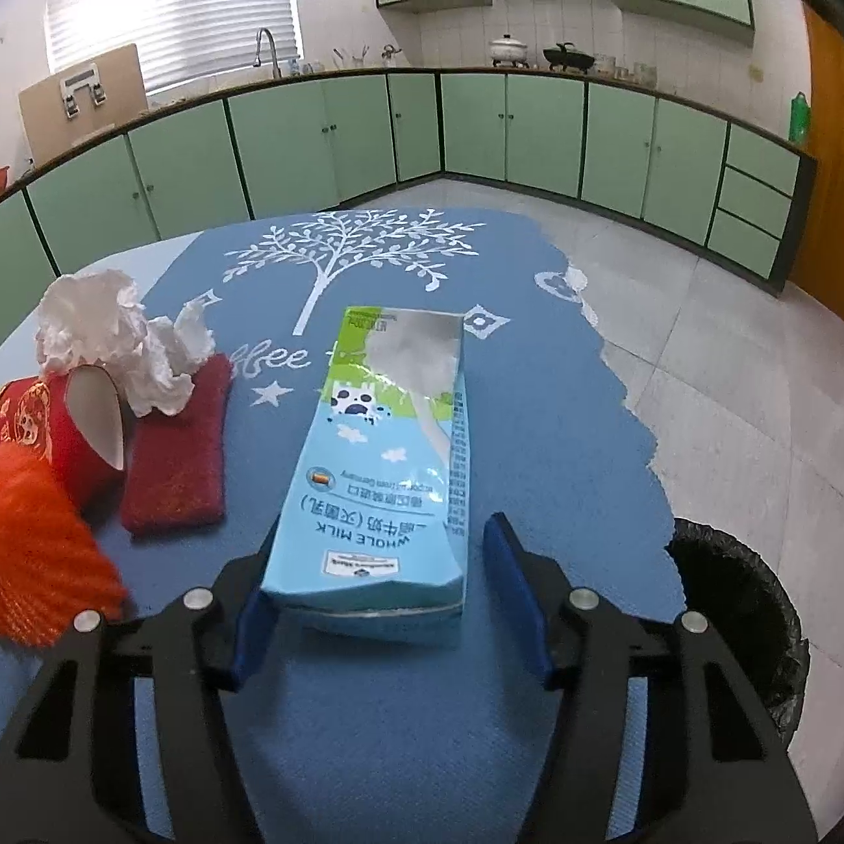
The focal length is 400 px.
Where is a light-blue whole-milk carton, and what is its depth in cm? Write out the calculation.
Position in the image: (383, 468)
Edges: (297, 463), (469, 482)
Span in pixels = sqrt((469 - 297)^2 + (482 - 463)^2) = 173 px
Physical span: about 5.5 cm
Depth = focal length * physical span / span in pixels = 400 * 5.5 / 173 = 12.7 cm
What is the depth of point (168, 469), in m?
0.136
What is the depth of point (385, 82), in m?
1.492
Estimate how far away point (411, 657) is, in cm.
10.0
